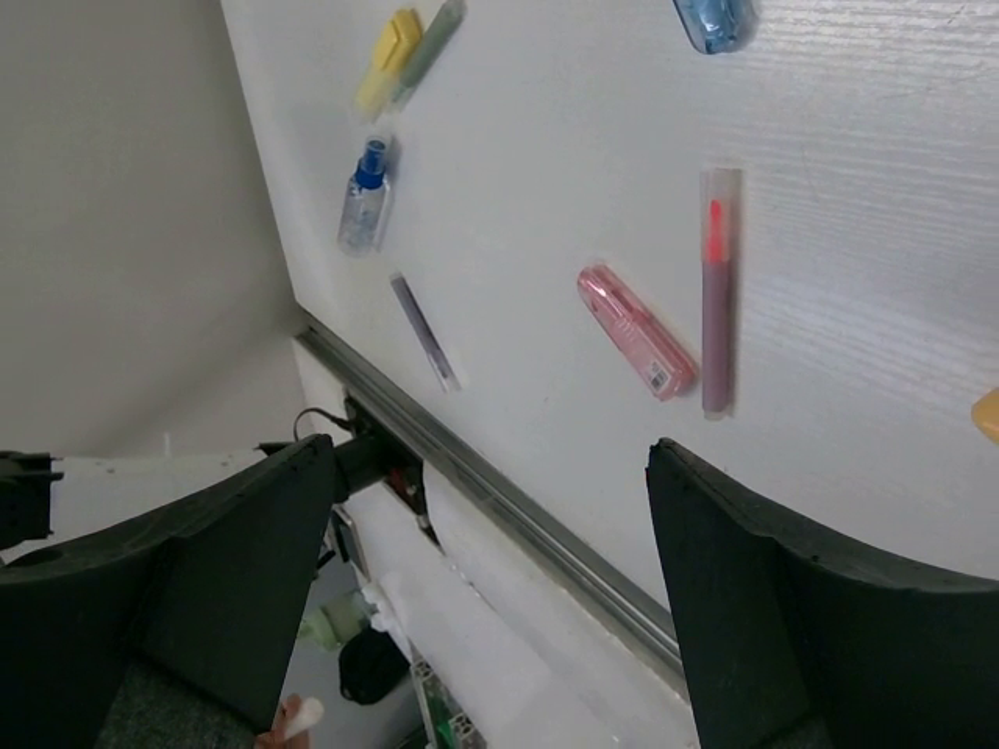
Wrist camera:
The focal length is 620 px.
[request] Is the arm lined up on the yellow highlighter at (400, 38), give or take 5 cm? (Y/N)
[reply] N
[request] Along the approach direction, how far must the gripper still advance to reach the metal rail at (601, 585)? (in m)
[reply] The metal rail at (601, 585) lies ahead of the gripper tips, along the gripper axis, by 0.093 m.
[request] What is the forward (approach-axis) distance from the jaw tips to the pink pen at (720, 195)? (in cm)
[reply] Along the tool axis, the pink pen at (720, 195) sits beyond the tool tip by 14.1 cm.
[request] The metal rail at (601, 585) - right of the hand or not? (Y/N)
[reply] Y
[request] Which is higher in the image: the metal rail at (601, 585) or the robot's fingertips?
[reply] In the image, the robot's fingertips appear higher than the metal rail at (601, 585).
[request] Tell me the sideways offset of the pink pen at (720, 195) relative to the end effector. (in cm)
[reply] To be in line with the pink pen at (720, 195), the fingertips should slide 9.2 cm to the right.
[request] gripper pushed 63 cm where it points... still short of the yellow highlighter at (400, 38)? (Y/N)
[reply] N
